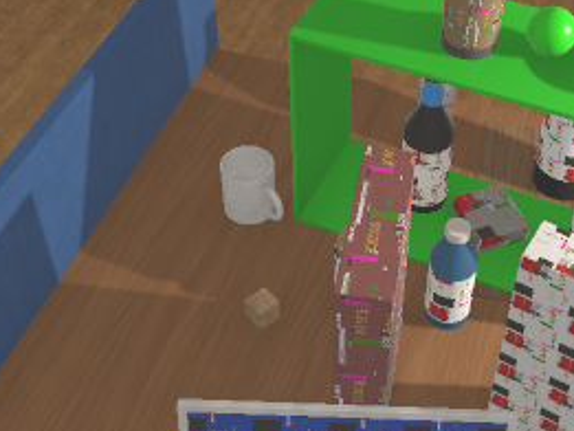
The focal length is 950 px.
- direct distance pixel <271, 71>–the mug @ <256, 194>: 13.2 inches
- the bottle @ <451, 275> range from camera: 43.7 inches
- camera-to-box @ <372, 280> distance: 34.1 inches
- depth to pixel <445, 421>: 35.1 inches
